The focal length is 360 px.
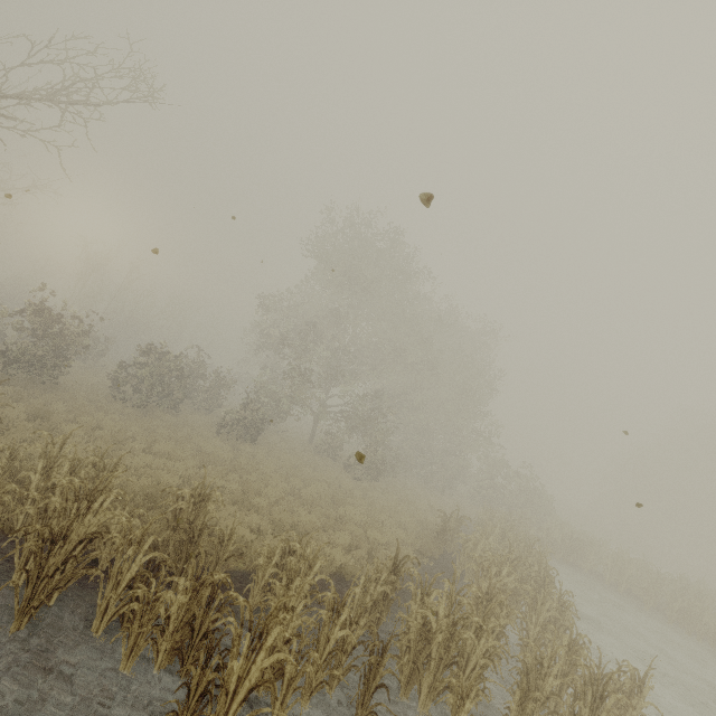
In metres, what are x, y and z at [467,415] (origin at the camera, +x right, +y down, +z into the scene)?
(7.86, 4.15, 25.78)

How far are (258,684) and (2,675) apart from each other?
10.0ft

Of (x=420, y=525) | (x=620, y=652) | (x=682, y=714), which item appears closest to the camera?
(x=682, y=714)

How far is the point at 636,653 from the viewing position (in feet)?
39.1

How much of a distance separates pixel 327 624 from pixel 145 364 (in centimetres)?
1733

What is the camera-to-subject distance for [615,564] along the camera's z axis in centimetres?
1997

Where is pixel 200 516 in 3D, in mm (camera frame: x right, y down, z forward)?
(-3176, 3199, 7234)

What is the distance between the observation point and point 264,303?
26703 millimetres

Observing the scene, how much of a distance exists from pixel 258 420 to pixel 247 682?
52.3 feet

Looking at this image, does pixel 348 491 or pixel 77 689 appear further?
pixel 348 491

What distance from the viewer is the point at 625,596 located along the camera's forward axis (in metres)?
18.7

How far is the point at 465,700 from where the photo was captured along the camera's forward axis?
5.08 meters

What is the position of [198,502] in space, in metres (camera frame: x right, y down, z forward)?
(-3.24, 2.95, 7.28)

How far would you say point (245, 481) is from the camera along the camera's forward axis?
11938mm

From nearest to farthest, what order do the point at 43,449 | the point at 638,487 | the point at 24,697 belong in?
the point at 24,697 < the point at 43,449 < the point at 638,487

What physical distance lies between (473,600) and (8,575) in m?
8.53

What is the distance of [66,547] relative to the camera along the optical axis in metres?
4.98

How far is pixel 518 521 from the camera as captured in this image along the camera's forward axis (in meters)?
19.3

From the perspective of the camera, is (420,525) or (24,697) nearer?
(24,697)

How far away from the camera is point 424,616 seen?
20.7 ft

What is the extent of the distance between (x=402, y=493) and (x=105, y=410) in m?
15.4

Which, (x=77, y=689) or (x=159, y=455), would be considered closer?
(x=77, y=689)
